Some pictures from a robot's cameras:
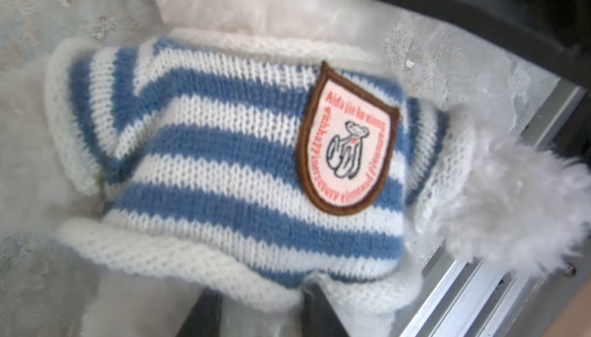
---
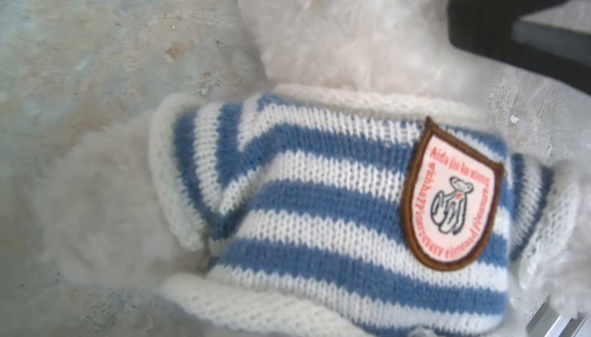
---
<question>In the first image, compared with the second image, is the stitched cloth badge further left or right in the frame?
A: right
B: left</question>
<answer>B: left</answer>
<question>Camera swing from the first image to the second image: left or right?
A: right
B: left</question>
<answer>B: left</answer>
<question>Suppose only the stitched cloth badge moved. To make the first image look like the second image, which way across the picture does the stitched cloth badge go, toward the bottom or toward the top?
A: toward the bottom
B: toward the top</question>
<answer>A: toward the bottom</answer>
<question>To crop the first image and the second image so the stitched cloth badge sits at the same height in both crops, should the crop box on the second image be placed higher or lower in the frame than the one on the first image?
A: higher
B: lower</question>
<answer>B: lower</answer>
